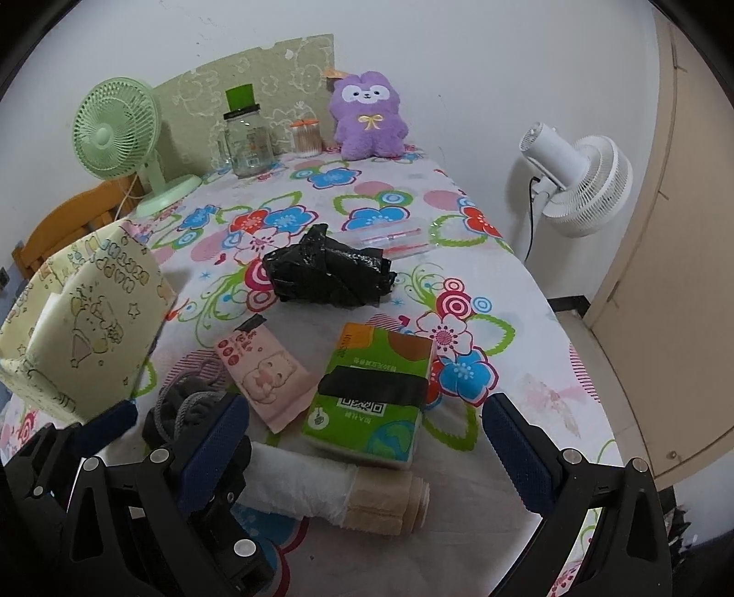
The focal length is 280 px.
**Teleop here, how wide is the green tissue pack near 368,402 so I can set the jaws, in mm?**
54mm

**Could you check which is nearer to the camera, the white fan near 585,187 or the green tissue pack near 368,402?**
the green tissue pack

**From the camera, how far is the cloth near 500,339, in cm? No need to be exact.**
18cm

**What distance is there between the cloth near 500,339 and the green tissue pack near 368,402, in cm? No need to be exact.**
11cm

